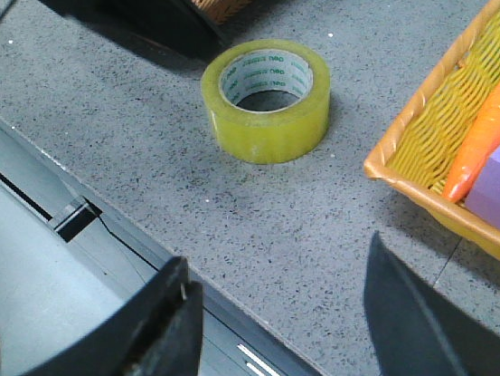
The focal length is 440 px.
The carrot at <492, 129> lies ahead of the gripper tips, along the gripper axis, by 23.3 centimetres.
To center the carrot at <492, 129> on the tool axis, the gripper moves 16.4 centimetres to the right and 2.5 centimetres down.
